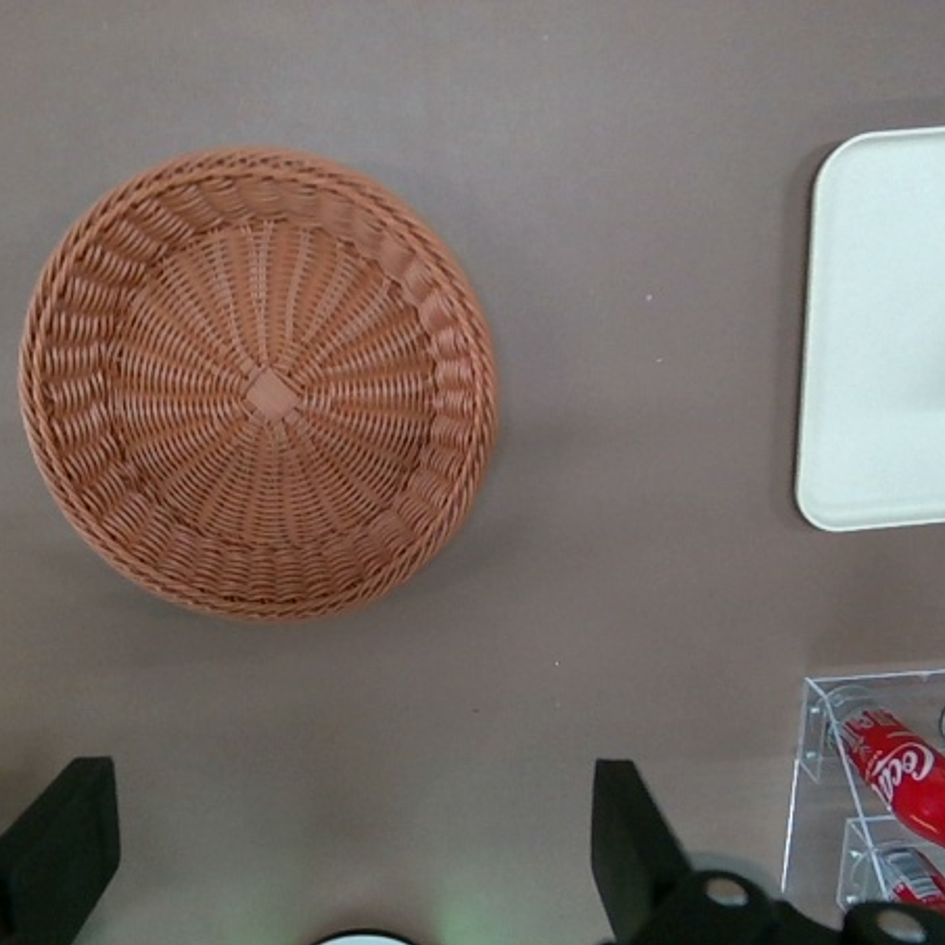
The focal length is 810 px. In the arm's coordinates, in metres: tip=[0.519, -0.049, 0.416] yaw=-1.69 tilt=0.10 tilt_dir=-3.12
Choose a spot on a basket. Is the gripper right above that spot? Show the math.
Basket: at (260, 379)
Spot straight below the gripper: (391, 433)
Error right in the image ≈ -0.086 m
Error up in the image ≈ 0.037 m
Image right, in the arm's axes = (cos(yaw), sin(yaw)) = (cos(-1.69), sin(-1.69)) = (-0.119, -0.993)
Image up, in the arm's axes = (-sin(yaw), cos(yaw)) = (0.993, -0.119)
Move = error right * image right + error up * image up = -0.086 * (-0.119, -0.993) + 0.037 * (0.993, -0.119) = (0.047, 0.081) m
Goal = tip + move = (0.519, -0.049) + (0.047, 0.081) = (0.566, 0.032) m
Distance to move = sqrt(0.047^2 + 0.081^2) = 0.094 m
Lined up (within 0.02 m)? 0.094 >= 0.02, so no
